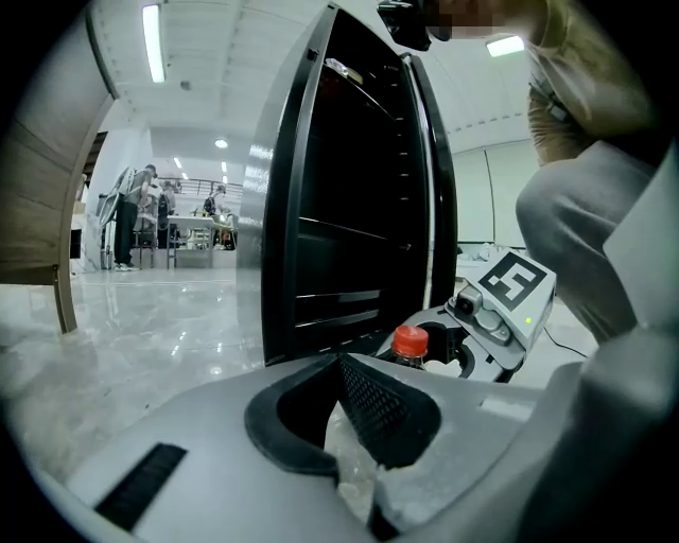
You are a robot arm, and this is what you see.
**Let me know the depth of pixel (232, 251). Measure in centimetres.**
262.1 centimetres

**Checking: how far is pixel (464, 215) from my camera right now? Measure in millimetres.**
2625 millimetres

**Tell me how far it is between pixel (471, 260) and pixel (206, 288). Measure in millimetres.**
3520 millimetres

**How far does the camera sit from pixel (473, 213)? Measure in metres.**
2.464 metres

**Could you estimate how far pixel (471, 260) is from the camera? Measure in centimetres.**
233.2 centimetres

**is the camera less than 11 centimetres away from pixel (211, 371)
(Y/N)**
N

